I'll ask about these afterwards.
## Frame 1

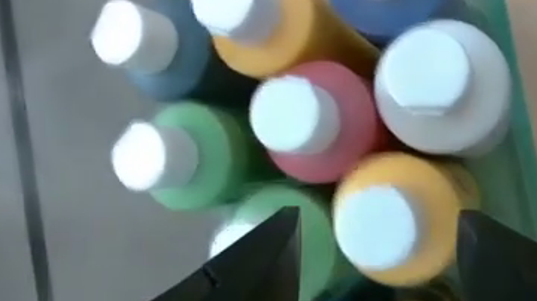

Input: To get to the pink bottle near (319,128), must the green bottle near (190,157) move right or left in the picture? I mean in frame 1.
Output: right
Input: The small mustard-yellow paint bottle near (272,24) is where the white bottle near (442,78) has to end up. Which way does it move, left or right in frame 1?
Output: left
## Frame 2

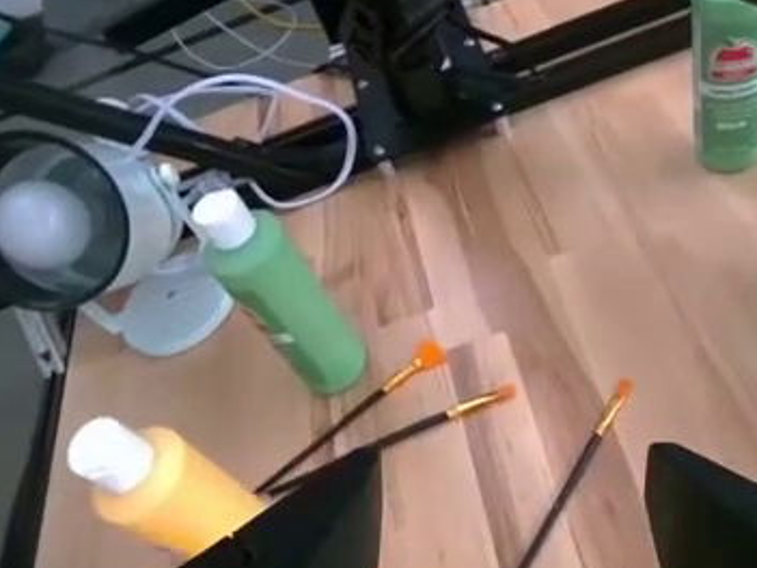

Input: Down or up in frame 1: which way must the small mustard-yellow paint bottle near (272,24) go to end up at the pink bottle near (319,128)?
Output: down
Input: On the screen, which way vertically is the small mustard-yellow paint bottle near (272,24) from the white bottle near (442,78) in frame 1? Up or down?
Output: up
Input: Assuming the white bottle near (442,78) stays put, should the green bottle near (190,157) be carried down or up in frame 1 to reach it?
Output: up
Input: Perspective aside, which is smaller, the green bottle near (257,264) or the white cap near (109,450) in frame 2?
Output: the white cap
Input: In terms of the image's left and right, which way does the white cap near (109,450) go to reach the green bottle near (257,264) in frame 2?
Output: right
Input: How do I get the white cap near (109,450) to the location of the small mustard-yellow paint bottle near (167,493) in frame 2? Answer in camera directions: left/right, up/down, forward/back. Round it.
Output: right: 0.02m, down: 0.02m, forward: 0.01m
